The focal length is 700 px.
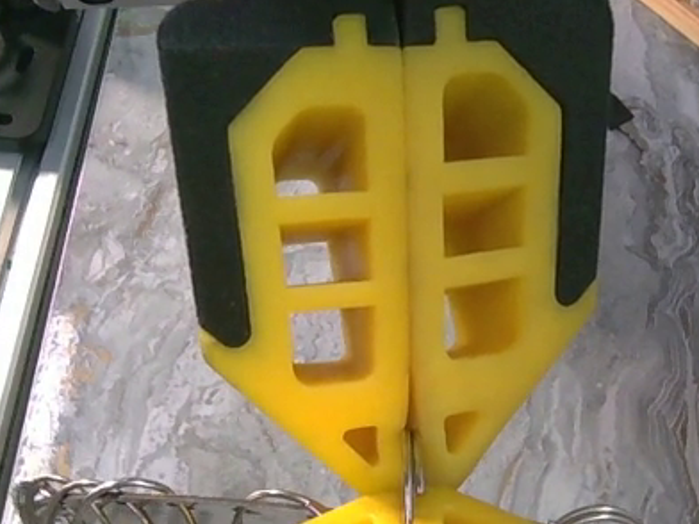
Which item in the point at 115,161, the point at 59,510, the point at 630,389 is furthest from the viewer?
the point at 115,161

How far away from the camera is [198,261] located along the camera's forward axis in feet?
0.26

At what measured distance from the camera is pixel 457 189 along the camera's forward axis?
0.267 ft

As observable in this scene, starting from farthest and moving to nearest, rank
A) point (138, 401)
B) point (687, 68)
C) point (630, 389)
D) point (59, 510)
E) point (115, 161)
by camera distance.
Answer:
point (687, 68) > point (115, 161) > point (630, 389) > point (138, 401) > point (59, 510)

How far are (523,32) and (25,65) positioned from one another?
306 millimetres

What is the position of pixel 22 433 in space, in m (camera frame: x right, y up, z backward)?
(-0.117, -0.062, -0.257)

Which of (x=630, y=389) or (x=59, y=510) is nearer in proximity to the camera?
(x=59, y=510)

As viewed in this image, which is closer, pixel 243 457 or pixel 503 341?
pixel 503 341

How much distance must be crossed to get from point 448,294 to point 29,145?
27.0cm

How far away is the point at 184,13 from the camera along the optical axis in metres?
0.07

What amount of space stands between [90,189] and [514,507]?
21.9 centimetres

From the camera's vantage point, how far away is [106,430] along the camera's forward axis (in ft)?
0.85

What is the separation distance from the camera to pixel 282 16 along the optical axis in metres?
0.07

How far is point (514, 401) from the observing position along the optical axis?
0.09m

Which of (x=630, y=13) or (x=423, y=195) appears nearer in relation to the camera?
(x=423, y=195)

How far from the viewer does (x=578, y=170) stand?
84 millimetres

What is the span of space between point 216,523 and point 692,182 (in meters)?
0.28

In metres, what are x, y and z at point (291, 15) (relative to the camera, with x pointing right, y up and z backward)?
(-0.006, 0.027, -0.075)

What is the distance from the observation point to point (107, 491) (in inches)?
9.71

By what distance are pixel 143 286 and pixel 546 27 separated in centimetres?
23.8

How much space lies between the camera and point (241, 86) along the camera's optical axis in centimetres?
7.5

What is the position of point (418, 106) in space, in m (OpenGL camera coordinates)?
(0.008, 0.018, -0.078)

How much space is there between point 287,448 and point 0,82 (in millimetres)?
207
